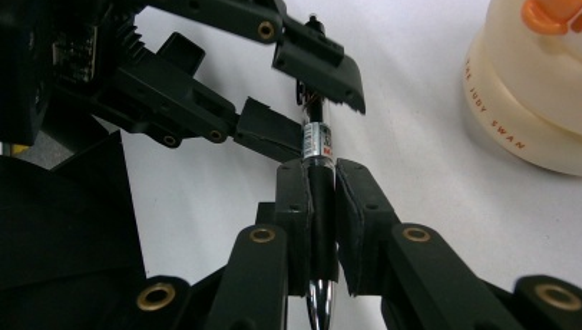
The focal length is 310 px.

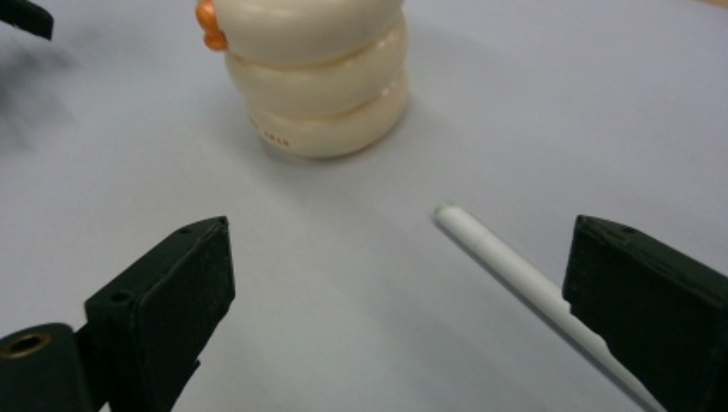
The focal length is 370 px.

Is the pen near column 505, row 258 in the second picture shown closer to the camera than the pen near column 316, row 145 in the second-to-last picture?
nope
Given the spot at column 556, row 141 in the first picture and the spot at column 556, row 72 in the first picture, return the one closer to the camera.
the spot at column 556, row 72 in the first picture
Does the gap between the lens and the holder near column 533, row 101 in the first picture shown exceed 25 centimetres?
nope
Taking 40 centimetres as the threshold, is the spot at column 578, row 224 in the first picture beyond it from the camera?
nope
